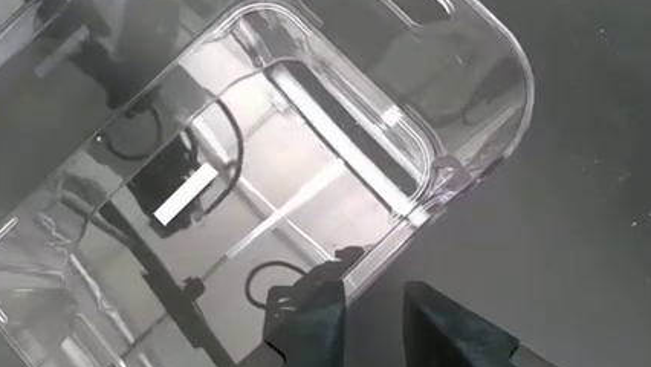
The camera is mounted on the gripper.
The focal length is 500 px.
Any idea how far the spot at pixel [576, 308] is from the spot at pixel [115, 283]? Report lengths in cm. Leave out the unit.
=> 23.7
From the viewpoint of this shot, is the spot at pixel [145, 202] under 11cm away? Yes or no?
=> No.
Distance of the spot at pixel [115, 283] from the lens? Report lengths in cm. Leave out the unit.
=> 25.8
Please tell me the depth of the spot at pixel [204, 45] as seen from the camera. Report lengths in cm. Leave out the unit.
=> 28.1
